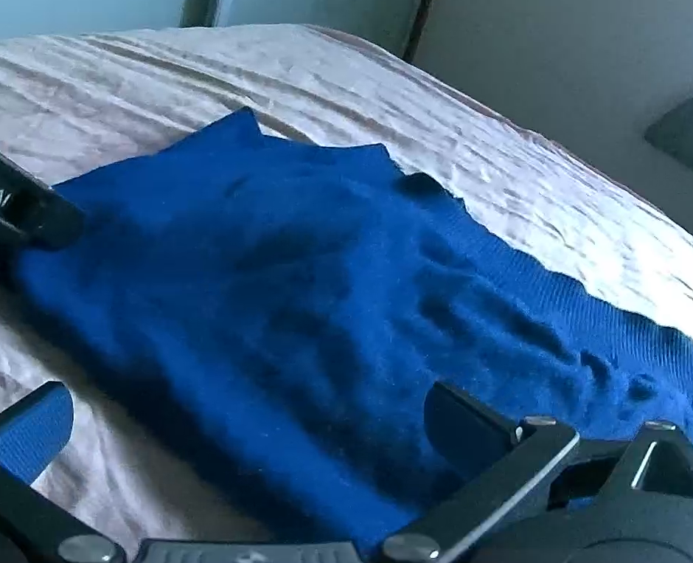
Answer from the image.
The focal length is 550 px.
- How much distance separates the camera from the blue garment @ [293, 296]? Roughly is fine. Don't use digits.
- eight inches
- farther from camera: the spot at pixel [55, 322] or the spot at pixel [576, 335]?
- the spot at pixel [576, 335]
- How far back from the lens is the spot at pixel [340, 85]? Roughly is fine. Don't use digits.
- twenty-two inches
- Measure the blue garment @ [293, 296] to the spot at pixel [576, 335], straight line. Roughly is fine. Don't use digits.
- seven inches
- The spot at pixel [76, 91]: less than 28 inches from camera?
- yes
- For the spot at pixel [438, 366] and the spot at pixel [245, 429], which is farther from the camera?
- the spot at pixel [438, 366]
